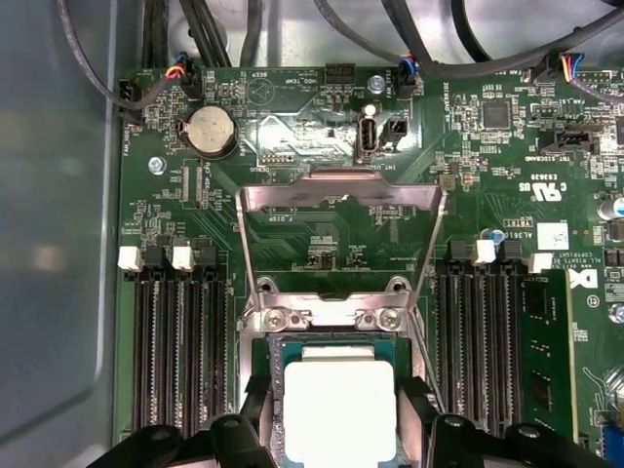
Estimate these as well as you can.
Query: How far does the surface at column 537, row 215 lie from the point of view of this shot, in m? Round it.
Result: 0.16 meters
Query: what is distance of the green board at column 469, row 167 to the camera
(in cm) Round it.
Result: 17 centimeters
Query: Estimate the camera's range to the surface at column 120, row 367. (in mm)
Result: 157 millimeters
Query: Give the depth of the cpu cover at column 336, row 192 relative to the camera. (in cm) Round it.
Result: 16 centimeters
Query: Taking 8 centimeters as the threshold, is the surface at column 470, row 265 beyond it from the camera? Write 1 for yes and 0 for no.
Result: 1
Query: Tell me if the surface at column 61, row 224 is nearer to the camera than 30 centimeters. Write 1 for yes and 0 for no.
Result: 1
